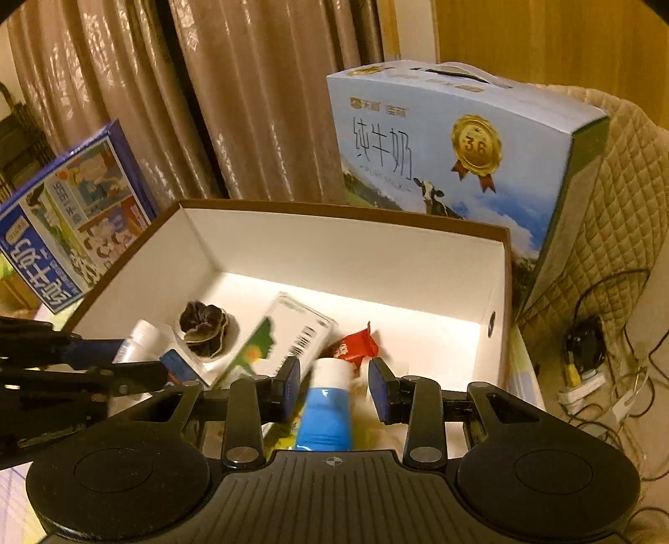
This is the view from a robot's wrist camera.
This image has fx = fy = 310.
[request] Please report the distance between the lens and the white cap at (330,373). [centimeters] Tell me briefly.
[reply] About 21.8 centimeters from the camera.
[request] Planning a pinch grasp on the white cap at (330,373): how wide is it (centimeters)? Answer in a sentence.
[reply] That'd be about 2.9 centimeters.
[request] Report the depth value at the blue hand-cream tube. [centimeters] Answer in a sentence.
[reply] I'd say 20.0 centimeters.
